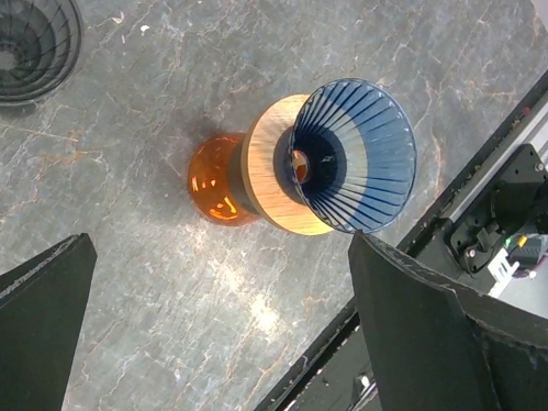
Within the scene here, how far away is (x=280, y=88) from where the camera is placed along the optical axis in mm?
492

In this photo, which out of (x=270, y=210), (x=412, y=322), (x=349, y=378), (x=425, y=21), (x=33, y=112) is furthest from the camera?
(x=425, y=21)

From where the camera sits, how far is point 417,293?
0.339 feet

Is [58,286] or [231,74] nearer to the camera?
[58,286]

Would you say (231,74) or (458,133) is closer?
(231,74)

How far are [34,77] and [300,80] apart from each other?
269 millimetres

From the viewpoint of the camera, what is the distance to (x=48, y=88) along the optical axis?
0.31 meters

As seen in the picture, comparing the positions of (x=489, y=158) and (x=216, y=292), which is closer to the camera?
(x=216, y=292)

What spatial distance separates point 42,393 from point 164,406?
0.36 m

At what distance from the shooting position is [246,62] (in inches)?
18.65

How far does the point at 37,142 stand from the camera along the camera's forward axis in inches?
14.92

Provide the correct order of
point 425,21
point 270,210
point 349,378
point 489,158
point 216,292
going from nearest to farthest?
point 270,210, point 216,292, point 349,378, point 425,21, point 489,158

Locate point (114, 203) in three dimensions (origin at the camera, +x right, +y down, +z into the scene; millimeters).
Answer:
(-142, -2, 410)

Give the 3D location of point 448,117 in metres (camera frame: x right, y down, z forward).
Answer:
(0.215, -0.111, 0.609)

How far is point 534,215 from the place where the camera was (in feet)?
1.87

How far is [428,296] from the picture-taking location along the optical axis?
9.9cm

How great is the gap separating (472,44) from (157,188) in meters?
0.46

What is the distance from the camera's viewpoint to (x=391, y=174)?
326mm

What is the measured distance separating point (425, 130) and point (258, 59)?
23.3 centimetres

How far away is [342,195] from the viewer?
34.0cm

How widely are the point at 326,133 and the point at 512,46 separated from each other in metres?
0.47

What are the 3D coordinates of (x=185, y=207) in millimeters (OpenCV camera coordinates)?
(-85, 1, 441)

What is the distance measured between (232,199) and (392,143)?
0.496 feet
